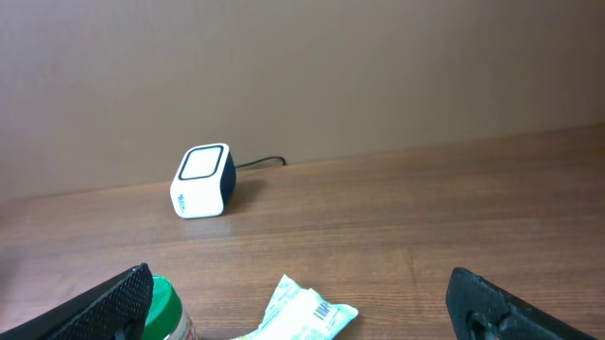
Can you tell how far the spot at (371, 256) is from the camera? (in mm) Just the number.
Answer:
362
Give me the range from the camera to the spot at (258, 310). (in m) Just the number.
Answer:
0.323
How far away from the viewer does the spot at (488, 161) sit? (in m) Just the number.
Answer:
0.506
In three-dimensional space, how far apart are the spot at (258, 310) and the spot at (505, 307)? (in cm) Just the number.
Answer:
29.4
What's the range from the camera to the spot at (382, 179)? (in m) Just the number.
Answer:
0.518
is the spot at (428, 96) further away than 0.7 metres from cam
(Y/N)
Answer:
N
